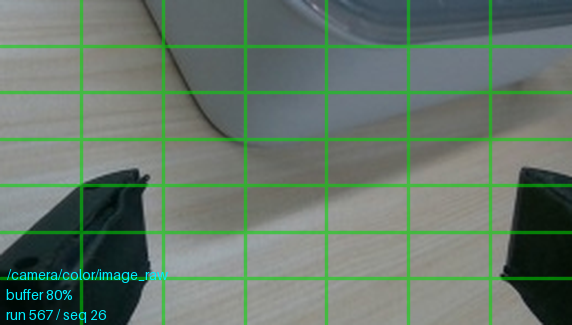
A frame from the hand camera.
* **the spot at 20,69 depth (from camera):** 175 millimeters
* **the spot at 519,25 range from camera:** 212 millimeters
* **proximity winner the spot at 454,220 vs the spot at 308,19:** the spot at 308,19
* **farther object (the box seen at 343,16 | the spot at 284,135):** the spot at 284,135
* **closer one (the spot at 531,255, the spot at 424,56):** the spot at 531,255
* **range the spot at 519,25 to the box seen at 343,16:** 114 millimeters
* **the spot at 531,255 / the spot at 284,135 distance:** 125 millimeters
